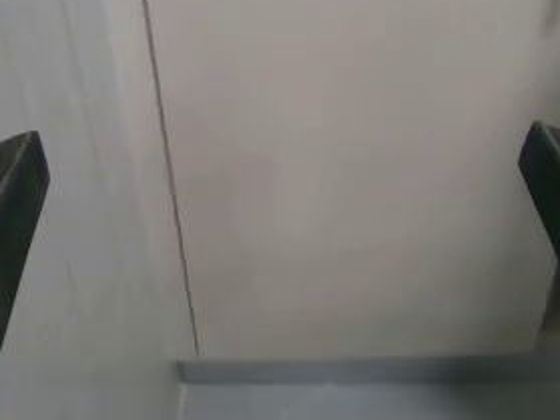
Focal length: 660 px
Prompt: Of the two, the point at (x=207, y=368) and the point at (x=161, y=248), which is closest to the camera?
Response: the point at (x=161, y=248)

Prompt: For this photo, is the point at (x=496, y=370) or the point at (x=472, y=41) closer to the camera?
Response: the point at (x=472, y=41)

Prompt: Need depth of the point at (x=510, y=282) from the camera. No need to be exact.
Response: 73 centimeters

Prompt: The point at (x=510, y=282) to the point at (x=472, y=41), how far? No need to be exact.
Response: 29 centimeters

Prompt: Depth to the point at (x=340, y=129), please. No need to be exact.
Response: 62 centimeters

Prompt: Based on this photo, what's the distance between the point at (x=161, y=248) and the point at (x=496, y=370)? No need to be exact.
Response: 46 centimeters

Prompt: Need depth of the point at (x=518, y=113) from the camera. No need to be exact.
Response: 61 centimeters

